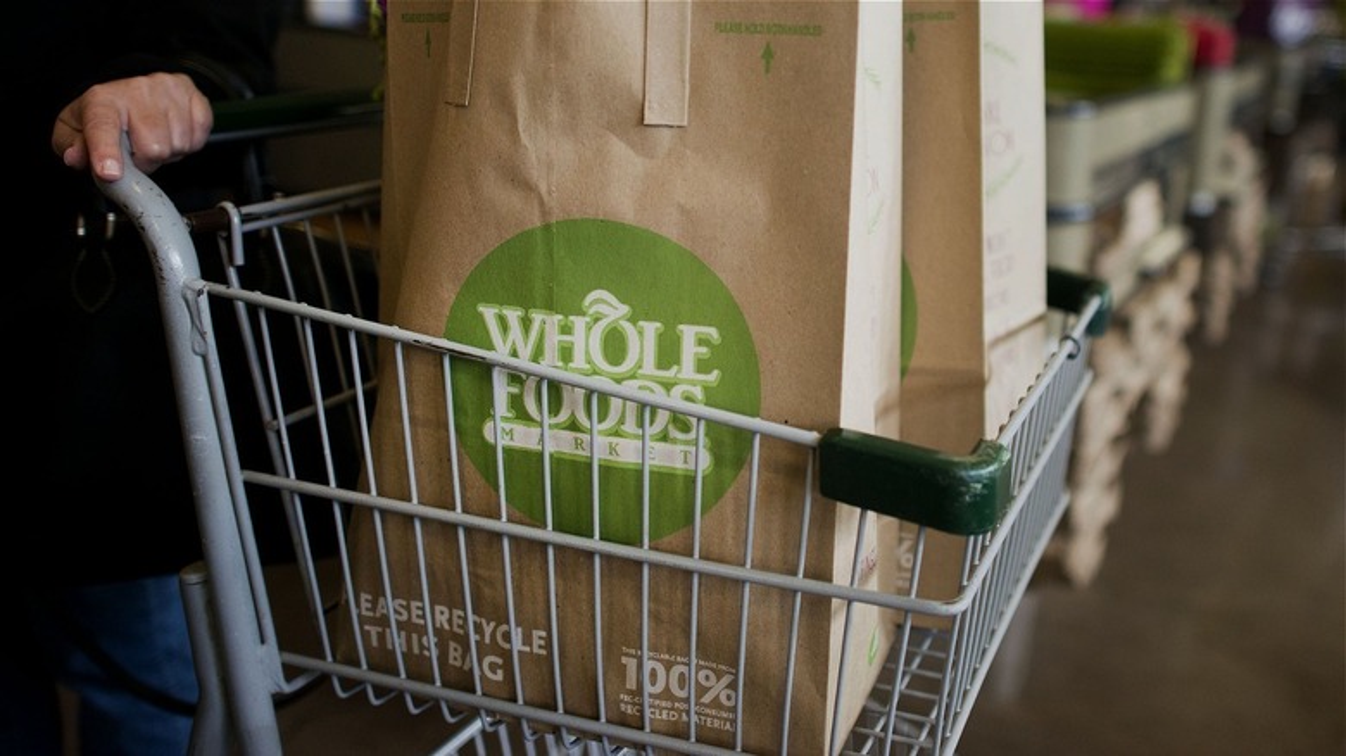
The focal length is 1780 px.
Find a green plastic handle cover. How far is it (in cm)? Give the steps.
Pixel: (917, 480)
Edges: (818, 463), (1013, 497)
Apparent size = √((1013 − 818)² + (497 − 463)²) = 198 px
Real size ≈ 10.5 cm
Distance from the camera = focal length × real size / apparent size = 1780 × 10.5 / 198 = 94.4 cm
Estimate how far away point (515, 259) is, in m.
1.028
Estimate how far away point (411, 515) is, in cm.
107.1
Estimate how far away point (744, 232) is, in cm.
99.3
